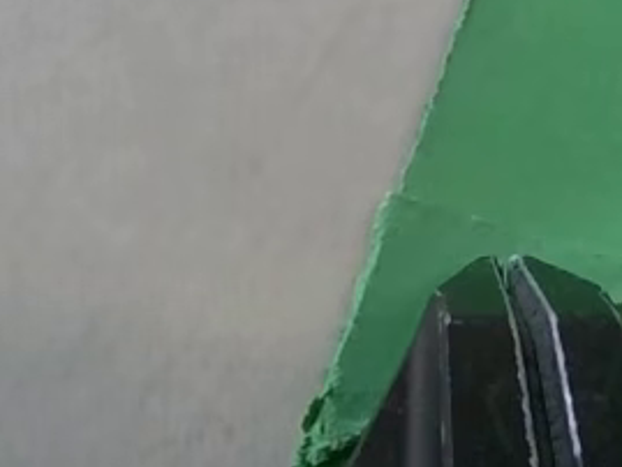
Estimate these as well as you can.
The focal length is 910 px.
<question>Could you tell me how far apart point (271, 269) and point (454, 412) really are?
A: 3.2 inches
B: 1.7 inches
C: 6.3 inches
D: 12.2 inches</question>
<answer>B</answer>
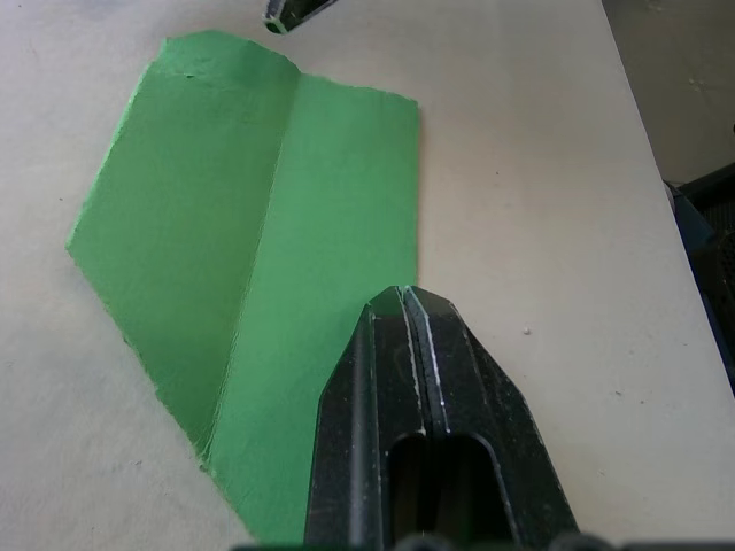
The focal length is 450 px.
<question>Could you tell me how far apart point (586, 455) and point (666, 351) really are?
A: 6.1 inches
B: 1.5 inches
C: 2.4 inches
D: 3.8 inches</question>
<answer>B</answer>
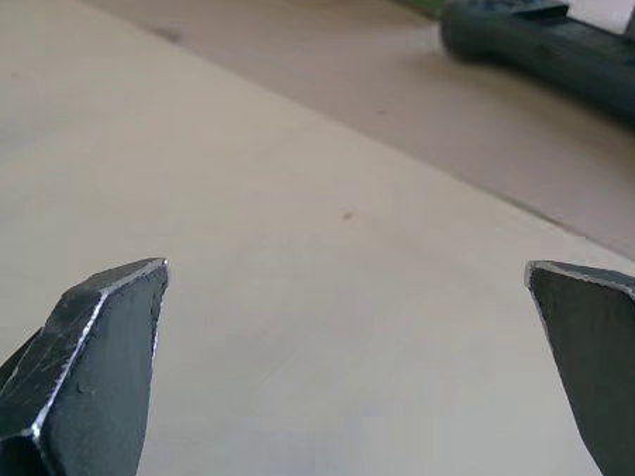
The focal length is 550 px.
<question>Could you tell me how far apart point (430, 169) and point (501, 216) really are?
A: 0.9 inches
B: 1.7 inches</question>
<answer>B</answer>
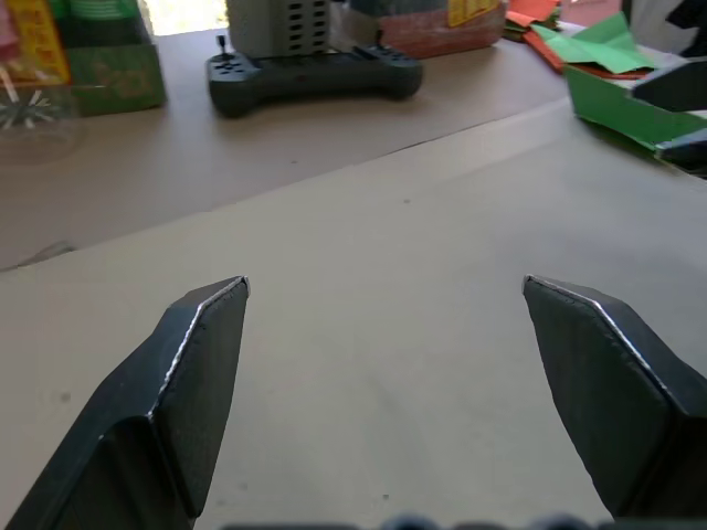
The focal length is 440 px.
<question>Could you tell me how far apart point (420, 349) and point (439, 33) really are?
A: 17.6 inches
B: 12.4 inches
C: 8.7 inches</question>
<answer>A</answer>
